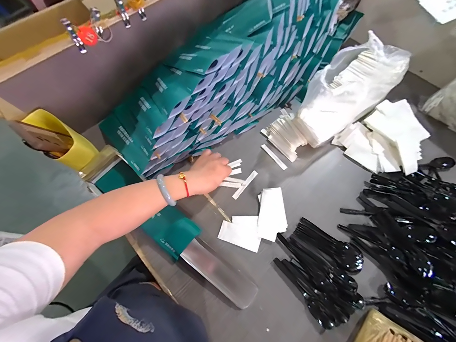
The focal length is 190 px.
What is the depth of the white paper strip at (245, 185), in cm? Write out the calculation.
Edge pixels: (256, 171), (233, 198)
True size ≈ 9.2 cm
Apparent size = sqrt((256 - 233)^2 + (198 - 171)^2) = 35 px
Distance = focal length * true size / apparent size = 190 * 9.2 / 35 = 49.9 cm
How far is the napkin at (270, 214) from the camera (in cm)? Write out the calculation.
Edge pixels: (273, 187), (273, 242)
True size ≈ 13.3 cm
Apparent size = 242 - 187 = 55 px
Distance = focal length * true size / apparent size = 190 * 13.3 / 55 = 45.9 cm
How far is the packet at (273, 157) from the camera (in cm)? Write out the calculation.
Edge pixels: (261, 144), (286, 169)
True size ≈ 9.5 cm
Apparent size = sqrt((286 - 261)^2 + (169 - 144)^2) = 35 px
Distance = focal length * true size / apparent size = 190 * 9.5 / 35 = 51.6 cm
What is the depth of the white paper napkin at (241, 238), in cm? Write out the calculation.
Edge pixels: (220, 228), (259, 243)
True size ≈ 10.1 cm
Apparent size = sqrt((259 - 220)^2 + (243 - 228)^2) = 42 px
Distance = focal length * true size / apparent size = 190 * 10.1 / 42 = 45.7 cm
